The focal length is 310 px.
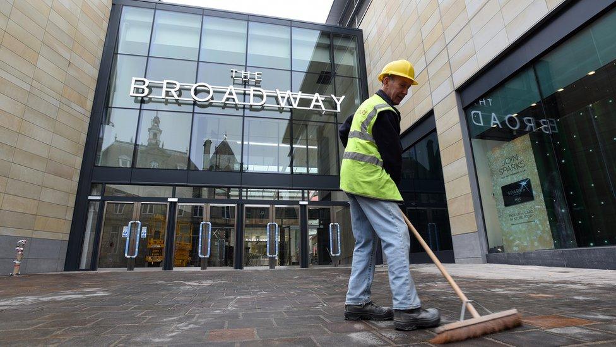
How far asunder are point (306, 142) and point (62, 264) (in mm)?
9566

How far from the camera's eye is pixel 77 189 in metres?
10.8

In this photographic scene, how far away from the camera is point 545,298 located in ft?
8.77

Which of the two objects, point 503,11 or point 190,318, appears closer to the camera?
point 190,318

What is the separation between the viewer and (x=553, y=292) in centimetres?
295

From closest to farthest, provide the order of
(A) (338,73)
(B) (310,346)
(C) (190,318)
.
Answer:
(B) (310,346) → (C) (190,318) → (A) (338,73)

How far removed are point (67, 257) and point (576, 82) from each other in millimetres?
14490

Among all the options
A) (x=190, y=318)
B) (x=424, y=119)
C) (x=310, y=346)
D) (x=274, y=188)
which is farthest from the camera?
(x=274, y=188)

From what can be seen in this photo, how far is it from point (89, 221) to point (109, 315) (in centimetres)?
1023

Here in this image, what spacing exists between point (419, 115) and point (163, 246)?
393 inches

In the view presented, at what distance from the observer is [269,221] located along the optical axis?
11898mm

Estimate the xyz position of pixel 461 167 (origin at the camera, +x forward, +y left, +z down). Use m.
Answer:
(8.33, -4.14, -0.15)

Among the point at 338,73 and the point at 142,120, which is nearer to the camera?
the point at 142,120

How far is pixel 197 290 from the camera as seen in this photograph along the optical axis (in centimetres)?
440

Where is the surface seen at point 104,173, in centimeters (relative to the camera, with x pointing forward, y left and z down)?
(1120, 738, 0)

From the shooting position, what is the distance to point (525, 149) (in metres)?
6.80

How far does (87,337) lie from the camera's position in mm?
1890

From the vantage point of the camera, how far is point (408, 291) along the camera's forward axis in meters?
1.95

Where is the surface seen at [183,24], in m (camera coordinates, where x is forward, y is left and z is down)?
(13.65, 5.48, -6.55)

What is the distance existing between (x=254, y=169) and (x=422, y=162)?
20.7ft

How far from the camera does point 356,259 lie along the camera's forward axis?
2.40 m

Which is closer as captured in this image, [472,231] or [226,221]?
[472,231]

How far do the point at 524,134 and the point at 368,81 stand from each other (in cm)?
868
